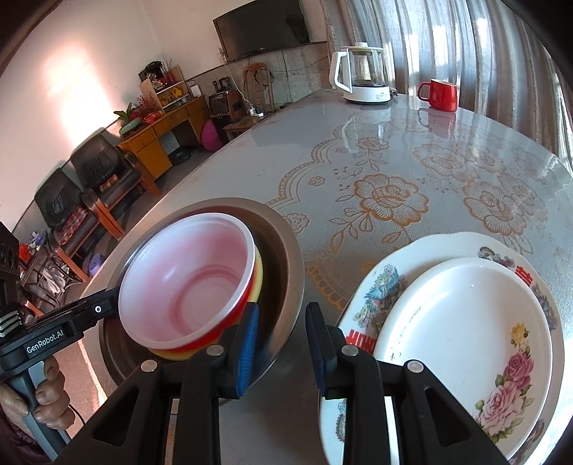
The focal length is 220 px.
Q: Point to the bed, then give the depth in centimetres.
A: not visible
Q: What distance is the point at (307, 260) from the camera at in centimetres?
A: 19cm
Q: Find the larger flowered plate and give the pixel.
A: (380, 286)
Q: At which pixel can you see the yellow bowl, and how far away, in centimetres?
A: (258, 275), 13cm
Q: Where in the image can you see the red bowl?
A: (186, 279)
